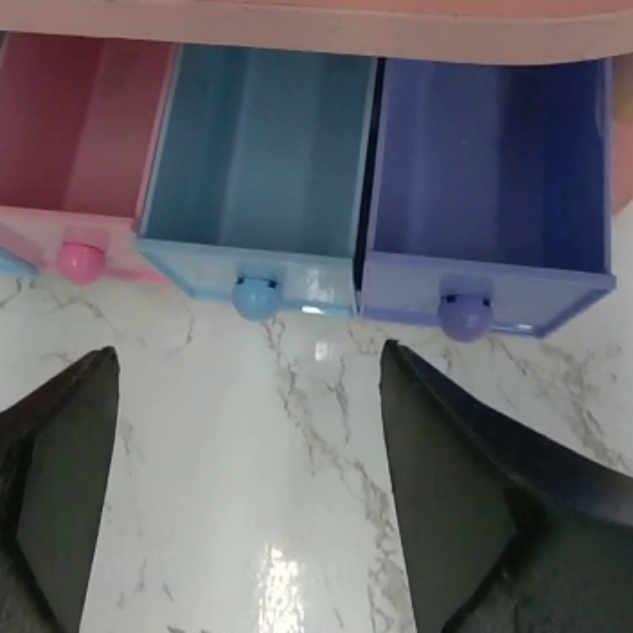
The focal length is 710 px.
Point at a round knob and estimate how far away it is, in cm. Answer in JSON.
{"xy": [466, 315], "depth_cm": 24.2}
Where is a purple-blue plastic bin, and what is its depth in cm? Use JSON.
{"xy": [490, 216], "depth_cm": 29.5}
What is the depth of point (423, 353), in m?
0.31
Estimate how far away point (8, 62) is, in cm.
27.7
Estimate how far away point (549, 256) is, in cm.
27.8
